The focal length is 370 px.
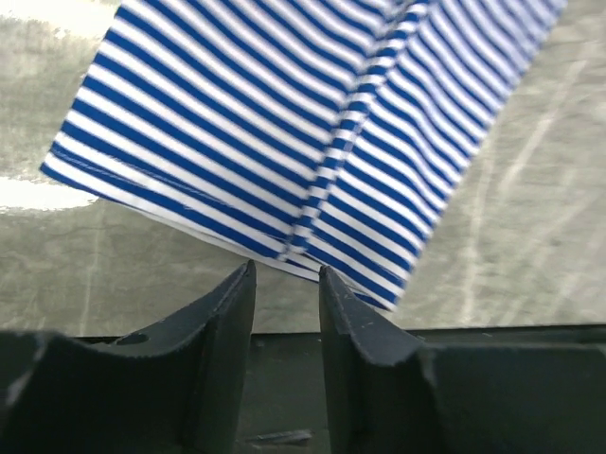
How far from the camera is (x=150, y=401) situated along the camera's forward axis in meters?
0.055

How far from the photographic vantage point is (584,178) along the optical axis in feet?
0.913

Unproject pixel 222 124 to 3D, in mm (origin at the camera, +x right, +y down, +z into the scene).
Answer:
(-36, -48, 169)

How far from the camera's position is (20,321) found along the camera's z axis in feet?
0.529

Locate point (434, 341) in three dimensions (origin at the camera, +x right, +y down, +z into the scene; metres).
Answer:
(0.094, 0.080, 0.261)

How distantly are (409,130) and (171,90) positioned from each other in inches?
4.76

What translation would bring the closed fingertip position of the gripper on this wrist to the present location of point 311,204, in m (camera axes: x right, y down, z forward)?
(0.011, -0.030, 0.044)

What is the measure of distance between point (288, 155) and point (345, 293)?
0.093 m

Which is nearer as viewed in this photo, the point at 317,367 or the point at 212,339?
the point at 212,339

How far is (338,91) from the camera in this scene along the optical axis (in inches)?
7.23

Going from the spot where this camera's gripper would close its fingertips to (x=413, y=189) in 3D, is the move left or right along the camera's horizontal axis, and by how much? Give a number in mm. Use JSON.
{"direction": "right", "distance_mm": 67}

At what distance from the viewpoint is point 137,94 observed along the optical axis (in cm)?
15.4

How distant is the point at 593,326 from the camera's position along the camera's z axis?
0.338 metres

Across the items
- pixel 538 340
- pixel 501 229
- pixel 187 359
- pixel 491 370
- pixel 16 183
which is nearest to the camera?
pixel 491 370

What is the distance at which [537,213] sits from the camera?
26.9 cm

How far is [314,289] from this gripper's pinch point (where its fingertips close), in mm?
68

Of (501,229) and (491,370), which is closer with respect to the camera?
(491,370)

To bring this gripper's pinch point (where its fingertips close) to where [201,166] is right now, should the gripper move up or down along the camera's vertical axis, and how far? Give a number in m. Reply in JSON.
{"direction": "up", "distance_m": 0.046}

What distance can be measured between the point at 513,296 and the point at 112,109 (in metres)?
0.293

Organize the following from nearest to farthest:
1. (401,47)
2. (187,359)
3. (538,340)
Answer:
1. (187,359)
2. (401,47)
3. (538,340)

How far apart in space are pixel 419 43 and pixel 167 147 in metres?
0.142

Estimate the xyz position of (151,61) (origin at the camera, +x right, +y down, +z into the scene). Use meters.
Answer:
(-0.063, -0.070, 0.153)

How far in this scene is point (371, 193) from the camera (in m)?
0.198

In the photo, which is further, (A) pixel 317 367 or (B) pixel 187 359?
(A) pixel 317 367

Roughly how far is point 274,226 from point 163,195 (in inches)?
2.19

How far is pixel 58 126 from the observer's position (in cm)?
14.8

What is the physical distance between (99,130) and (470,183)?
8.26 inches
